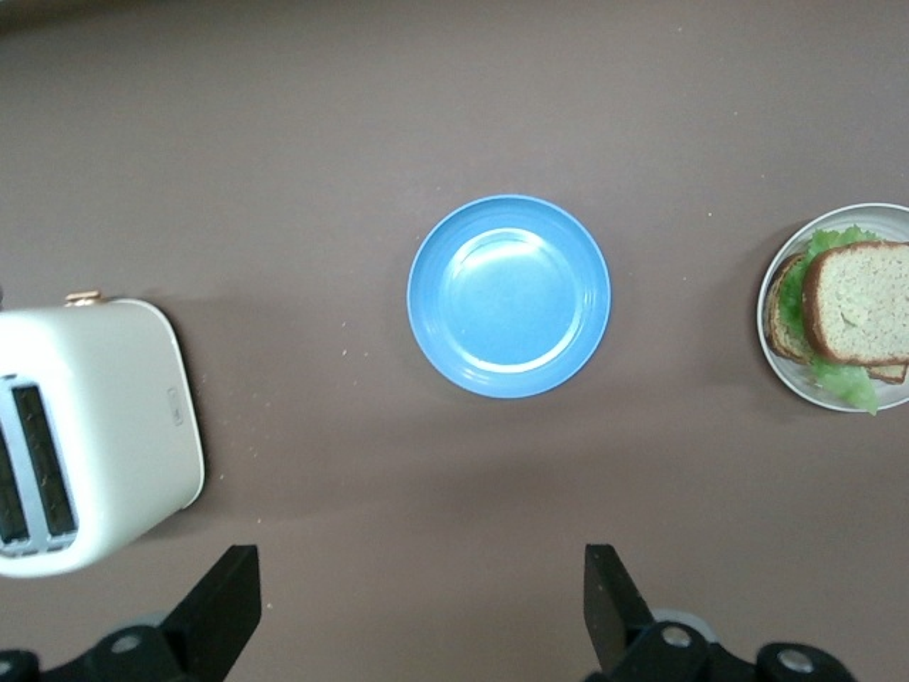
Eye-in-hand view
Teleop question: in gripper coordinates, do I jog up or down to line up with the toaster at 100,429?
down
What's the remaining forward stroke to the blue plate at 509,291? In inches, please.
15.7 inches
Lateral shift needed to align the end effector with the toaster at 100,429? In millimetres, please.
left 288 millimetres
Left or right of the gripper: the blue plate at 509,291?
right
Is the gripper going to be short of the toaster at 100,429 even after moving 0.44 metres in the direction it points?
no
